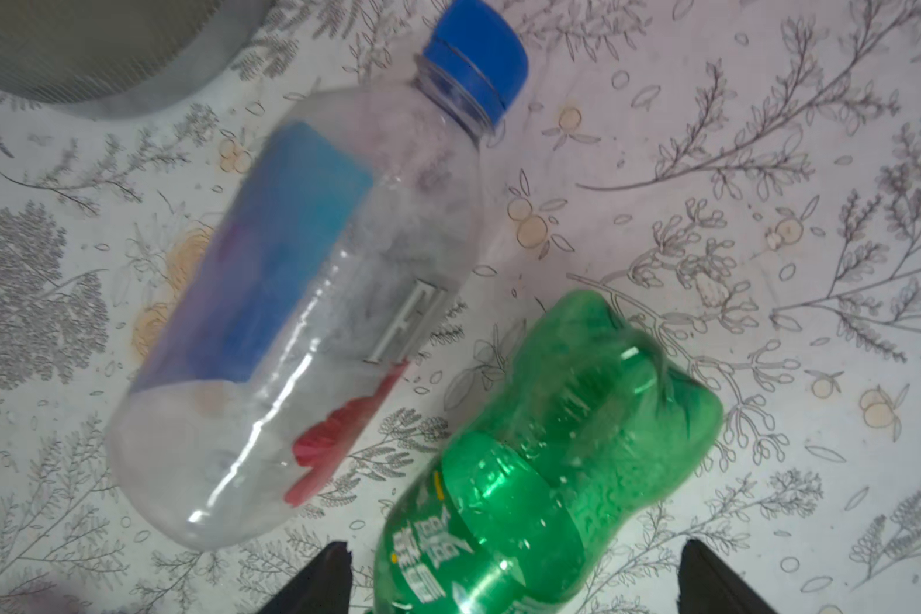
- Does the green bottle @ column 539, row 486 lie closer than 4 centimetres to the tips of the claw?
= Yes
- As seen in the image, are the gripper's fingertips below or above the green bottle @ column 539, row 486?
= Below
